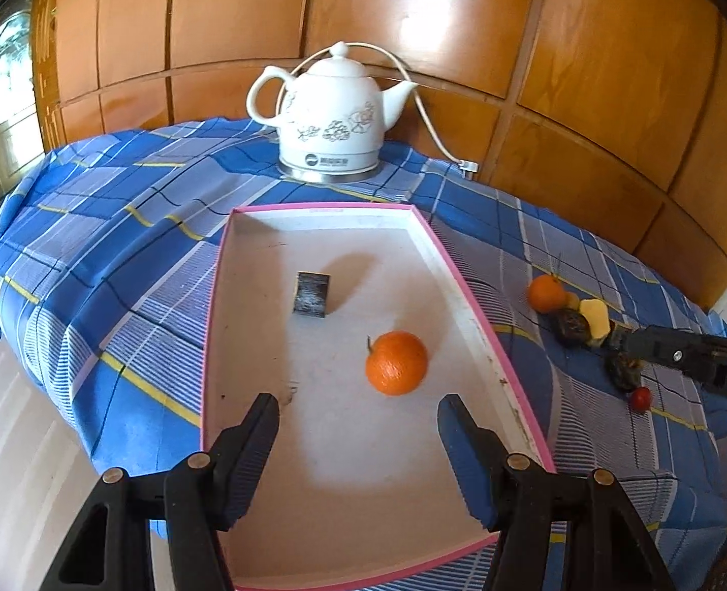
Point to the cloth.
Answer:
[106, 267]

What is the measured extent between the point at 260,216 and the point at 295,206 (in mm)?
36

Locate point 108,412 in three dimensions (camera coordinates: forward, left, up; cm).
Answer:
(15.2, 17.8, -7.8)

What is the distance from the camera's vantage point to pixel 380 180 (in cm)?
42.7

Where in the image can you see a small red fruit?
(640, 399)

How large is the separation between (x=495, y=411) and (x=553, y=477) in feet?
0.439

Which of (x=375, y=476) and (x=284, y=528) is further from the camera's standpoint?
(x=375, y=476)

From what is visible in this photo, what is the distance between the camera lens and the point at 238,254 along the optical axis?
26.3 cm

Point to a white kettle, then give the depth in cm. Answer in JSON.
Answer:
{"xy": [332, 115], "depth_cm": 33.8}

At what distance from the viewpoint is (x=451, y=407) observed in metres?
0.101

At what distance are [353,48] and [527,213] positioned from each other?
1.363 feet

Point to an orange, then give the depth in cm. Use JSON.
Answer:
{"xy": [397, 362], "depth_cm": 17.1}

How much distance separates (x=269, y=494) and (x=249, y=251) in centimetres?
20.6

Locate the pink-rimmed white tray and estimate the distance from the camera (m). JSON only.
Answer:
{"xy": [477, 315], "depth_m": 0.220}

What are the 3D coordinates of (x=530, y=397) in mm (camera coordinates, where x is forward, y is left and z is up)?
(194, -122, -71)

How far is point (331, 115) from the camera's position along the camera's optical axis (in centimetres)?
33.8

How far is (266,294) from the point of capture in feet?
0.782

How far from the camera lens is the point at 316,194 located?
0.369 m

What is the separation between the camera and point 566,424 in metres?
0.178

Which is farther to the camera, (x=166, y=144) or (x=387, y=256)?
(x=166, y=144)

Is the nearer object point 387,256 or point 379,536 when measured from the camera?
point 379,536

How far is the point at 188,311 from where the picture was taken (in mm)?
218
